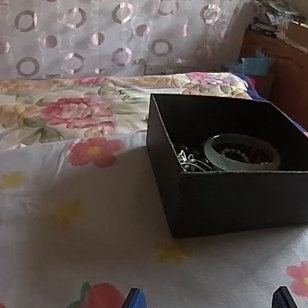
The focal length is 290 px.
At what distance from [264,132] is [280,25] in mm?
1943

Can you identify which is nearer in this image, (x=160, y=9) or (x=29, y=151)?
(x=29, y=151)

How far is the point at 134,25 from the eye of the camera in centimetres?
186.2

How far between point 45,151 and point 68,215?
97 mm

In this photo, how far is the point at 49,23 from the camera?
1.670 m

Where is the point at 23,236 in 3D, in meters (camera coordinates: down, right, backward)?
(0.053, -0.097, -0.187)

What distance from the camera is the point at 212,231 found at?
19.4cm

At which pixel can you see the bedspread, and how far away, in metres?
[24, 240], 0.185 metres

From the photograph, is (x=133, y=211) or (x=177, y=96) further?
(x=177, y=96)

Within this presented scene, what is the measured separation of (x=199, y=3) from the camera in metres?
1.854

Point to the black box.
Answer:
[243,165]

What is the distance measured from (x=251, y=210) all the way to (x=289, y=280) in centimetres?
5.7

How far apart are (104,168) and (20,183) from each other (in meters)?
0.078

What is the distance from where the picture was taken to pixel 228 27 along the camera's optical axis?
2.011 meters

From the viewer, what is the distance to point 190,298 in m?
0.153

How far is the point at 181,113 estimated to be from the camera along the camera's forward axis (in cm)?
27.3

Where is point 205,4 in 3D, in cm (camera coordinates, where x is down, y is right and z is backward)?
(-110.7, 30.4, -186.1)

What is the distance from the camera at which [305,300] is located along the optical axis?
0.150 meters

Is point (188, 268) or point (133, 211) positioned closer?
point (188, 268)
